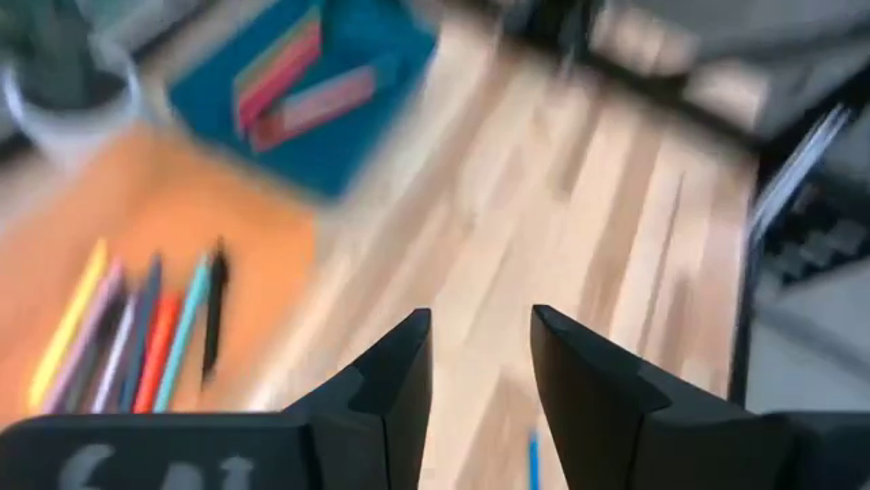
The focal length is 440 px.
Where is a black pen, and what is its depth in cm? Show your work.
Location: (219, 274)
Opposite edges: (211, 375), (221, 243)
Size in the image = √((221 - 211)² + (375 - 243)²) = 132 px
Actual size ≈ 12.1 cm
Depth = focal length × actual size / size in the image = 440 × 12.1 / 132 = 40.3 cm
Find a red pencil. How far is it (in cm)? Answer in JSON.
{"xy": [170, 300], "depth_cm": 38.0}
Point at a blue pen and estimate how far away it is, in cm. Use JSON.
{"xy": [197, 290], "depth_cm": 38.7}
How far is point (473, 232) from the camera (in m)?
0.487
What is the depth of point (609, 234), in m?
0.527
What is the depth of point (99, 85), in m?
0.386
